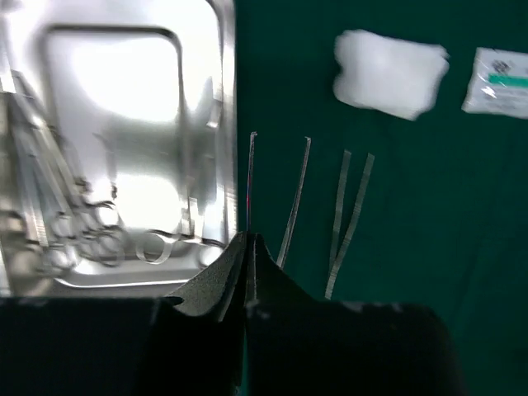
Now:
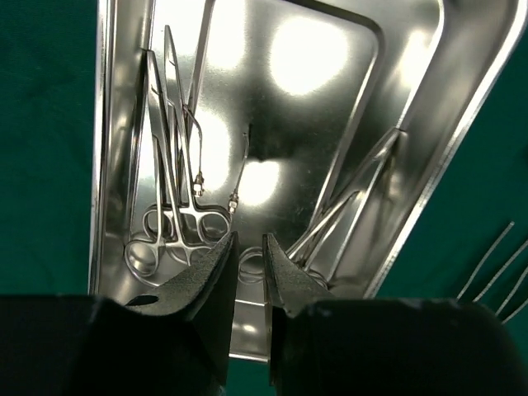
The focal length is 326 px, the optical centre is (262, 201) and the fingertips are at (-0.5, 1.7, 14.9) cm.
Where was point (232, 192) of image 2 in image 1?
[112, 186]
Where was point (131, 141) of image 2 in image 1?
[15, 165]
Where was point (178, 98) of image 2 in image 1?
[42, 123]
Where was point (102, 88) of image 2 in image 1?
out of view
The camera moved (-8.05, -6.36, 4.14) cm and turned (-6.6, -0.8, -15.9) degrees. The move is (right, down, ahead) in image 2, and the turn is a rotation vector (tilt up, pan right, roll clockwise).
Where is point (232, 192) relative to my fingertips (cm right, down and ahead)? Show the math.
Match in image 1: (112, 186)
Lens distortion: small
Without the rotation = (112, 186) rotated by (6.6, 0.8, 15.9) degrees = (130, 108)
Parallax in x = 130 - 232 = -102 px
Pixels from centre = 130 - 262 = -132 px
Depth = (focal length * move right - pixels from centre * move ahead) / parallax = (326 * (-8.05) - (-132) * 4.14) / (-102) = (-2624.3 - (-546.48)) / (-102) = -2077.82 / (-102) = 20.4 cm
Right of the camera = (x - centre x) * depth / focal length = (232 - 262) * 20.4 / 326 = -1.9 cm
Down from the camera = (y - centre y) * depth / focal length = (192 - 201) * 20.4 / 326 = -0.6 cm
From the fingertips = (right, down, depth) - fingertips = (-1.9, -0.6, 20.4) - (-0.5, 1.7, 14.9) = (-1.4, -2.3, 5.5) cm
If I closed now, would that point be between the fingertips? no
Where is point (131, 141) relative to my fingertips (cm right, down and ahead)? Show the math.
Match in image 1: (15, 165)
Lens distortion: small
Without the rotation = (15, 165) rotated by (6.6, 0.8, 15.9) degrees = (39, 60)
Parallax in x = 39 - 131 = -92 px
Pixels from centre = 39 - 262 = -223 px
Depth = (focal length * move right - pixels from centre * move ahead) / parallax = (326 * (-8.05) - (-223) * 4.14) / (-92) = (-2624.3 - (-923.22)) / (-92) = -1701.08 / (-92) = 18.5 cm
Right of the camera = (x - centre x) * depth / focal length = (131 - 262) * 18.5 / 326 = -7.4 cm
Down from the camera = (y - centre y) * depth / focal length = (141 - 201) * 18.5 / 326 = -3.4 cm
From the fingertips = (right, down, depth) - fingertips = (-7.4, -3.4, 18.5) - (-0.5, 1.7, 14.9) = (-6.9, -5.1, 3.6) cm
If I closed now, would that point be between the fingertips? no
